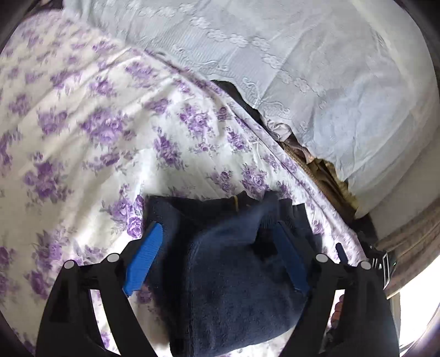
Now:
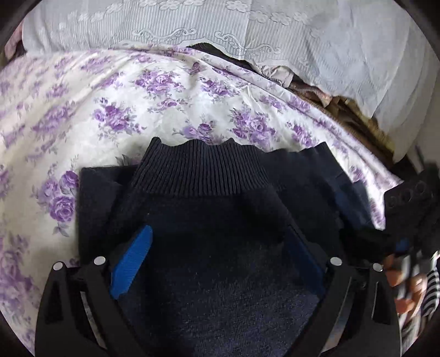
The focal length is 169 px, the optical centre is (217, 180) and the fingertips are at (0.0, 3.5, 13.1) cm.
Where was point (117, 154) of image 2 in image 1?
[169, 185]
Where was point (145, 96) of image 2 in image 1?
[187, 134]
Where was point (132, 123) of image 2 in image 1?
[179, 160]
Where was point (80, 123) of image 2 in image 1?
[144, 149]
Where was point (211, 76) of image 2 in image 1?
[234, 127]
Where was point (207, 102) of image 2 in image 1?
[228, 153]
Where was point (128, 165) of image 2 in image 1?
[176, 196]
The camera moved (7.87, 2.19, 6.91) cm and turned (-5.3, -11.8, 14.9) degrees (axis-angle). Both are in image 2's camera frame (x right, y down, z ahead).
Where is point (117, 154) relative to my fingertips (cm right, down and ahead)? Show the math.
Same point in image 1: (169, 185)
Lens distortion: too large to triangulate
Depth by eye ~ 13.6 cm
Right of the camera ~ -9.3 cm
Down from the camera ~ -2.4 cm
Offset = (right, down, depth) - fingertips = (-9.3, -2.4, 13.6) - (0.0, 3.5, 13.1) = (-9.3, -5.9, 0.5) cm
Is that point where the fingertips would close? no
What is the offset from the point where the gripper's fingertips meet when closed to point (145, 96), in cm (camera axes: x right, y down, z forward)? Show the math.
Same point in image 1: (187, 134)
Lens distortion: too large to triangulate
Depth by eye ~ 18.5 cm
Right of the camera ~ -9.3 cm
Down from the camera ~ -10.8 cm
Offset = (right, down, depth) - fingertips = (-9.3, -10.8, 18.5) - (0.0, 3.5, 13.1) = (-9.3, -14.3, 5.4) cm
Is that point where the fingertips would close? no
